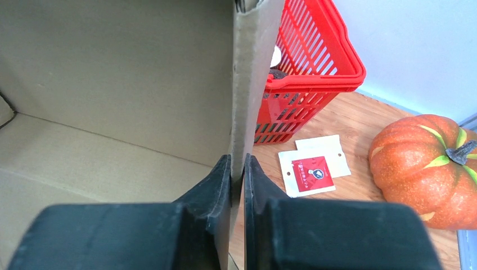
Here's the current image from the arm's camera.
Query: how far till the fingertips are even with the pumpkin
I need it in millimeters.
Result: 159 mm
Query: What lateral correction lines the TCP up with the pumpkin in millimeters?
Result: 329 mm to the right
